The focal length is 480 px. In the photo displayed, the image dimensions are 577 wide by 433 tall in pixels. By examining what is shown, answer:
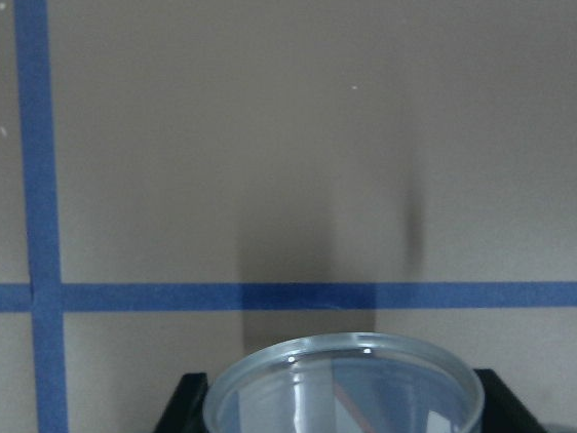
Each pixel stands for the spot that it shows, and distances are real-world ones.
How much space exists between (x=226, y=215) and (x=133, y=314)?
0.048 meters

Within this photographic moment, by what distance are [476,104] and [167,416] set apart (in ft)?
0.474

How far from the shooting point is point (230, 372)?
0.157 m

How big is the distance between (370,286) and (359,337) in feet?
0.063

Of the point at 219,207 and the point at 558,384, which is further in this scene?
the point at 558,384

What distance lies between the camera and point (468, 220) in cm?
17.7

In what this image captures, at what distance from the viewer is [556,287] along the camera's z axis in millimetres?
183

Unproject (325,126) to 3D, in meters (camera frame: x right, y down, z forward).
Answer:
(0.013, -0.032, 0.168)

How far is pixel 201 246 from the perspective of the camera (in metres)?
0.169

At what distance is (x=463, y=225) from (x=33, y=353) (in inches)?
6.32

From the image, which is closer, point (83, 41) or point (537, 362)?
point (83, 41)

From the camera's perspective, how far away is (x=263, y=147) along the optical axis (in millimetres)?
167

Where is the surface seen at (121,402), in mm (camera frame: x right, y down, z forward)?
(-60, 67, 172)

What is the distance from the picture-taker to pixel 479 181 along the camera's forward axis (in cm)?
17.6

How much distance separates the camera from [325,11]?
164 mm

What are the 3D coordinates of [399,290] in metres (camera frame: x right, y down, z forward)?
(0.042, 0.028, 0.178)

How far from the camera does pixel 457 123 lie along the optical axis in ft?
0.566

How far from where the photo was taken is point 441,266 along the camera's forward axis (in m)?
0.178

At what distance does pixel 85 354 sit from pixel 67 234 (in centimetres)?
4.3

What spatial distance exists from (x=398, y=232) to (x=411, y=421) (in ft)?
0.211

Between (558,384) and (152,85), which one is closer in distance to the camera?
(152,85)
